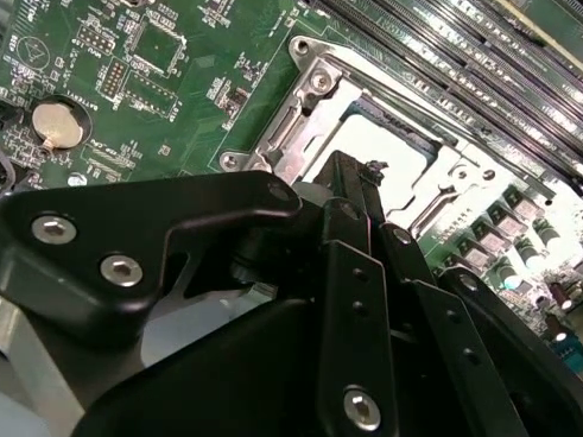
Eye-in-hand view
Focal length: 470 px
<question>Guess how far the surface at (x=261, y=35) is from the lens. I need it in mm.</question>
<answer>The camera is 171 millimetres from the surface at (x=261, y=35).</answer>
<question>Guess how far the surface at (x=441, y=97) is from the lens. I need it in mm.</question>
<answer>The camera is 177 millimetres from the surface at (x=441, y=97).</answer>
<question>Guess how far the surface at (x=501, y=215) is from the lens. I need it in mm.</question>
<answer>The camera is 201 millimetres from the surface at (x=501, y=215).</answer>
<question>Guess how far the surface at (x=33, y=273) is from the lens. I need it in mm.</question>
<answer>The camera is 67 millimetres from the surface at (x=33, y=273).</answer>
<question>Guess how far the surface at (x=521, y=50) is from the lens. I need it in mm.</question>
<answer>The camera is 165 millimetres from the surface at (x=521, y=50).</answer>
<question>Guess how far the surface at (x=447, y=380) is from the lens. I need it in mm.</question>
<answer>The camera is 76 millimetres from the surface at (x=447, y=380).</answer>
